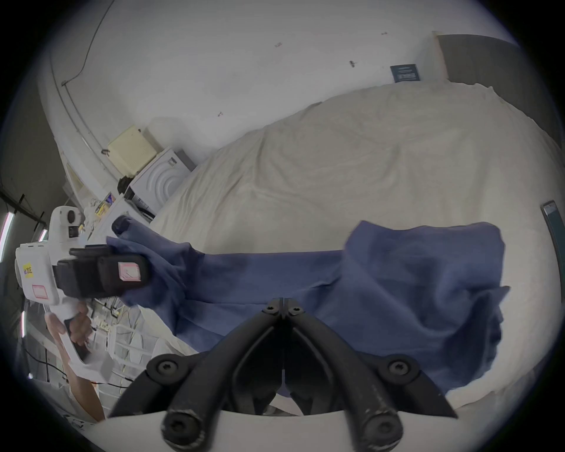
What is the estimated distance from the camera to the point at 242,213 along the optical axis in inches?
14.00

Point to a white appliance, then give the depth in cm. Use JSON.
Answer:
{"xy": [165, 178], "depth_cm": 118.6}

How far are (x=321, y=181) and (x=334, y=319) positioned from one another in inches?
9.22

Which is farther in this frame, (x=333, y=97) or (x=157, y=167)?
(x=157, y=167)

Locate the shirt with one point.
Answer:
(413, 291)

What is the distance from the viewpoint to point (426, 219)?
0.503ft

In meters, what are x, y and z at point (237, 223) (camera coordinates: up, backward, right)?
(0.006, -0.345, -0.096)

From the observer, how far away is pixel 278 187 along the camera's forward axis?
1.143 feet

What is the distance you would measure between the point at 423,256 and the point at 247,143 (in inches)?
34.54

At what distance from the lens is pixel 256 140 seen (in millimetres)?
750

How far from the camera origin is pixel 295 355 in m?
0.073

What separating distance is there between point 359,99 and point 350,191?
606 millimetres

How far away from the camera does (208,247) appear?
344mm

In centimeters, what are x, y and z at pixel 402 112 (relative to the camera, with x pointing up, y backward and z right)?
(30.7, -30.6, 32.6)

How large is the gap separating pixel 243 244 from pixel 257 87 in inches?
42.71

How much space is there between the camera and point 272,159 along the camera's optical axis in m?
0.462

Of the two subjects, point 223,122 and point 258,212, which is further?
point 223,122

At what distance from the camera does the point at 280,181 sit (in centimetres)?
36.3

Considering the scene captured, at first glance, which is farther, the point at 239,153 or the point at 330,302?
the point at 239,153
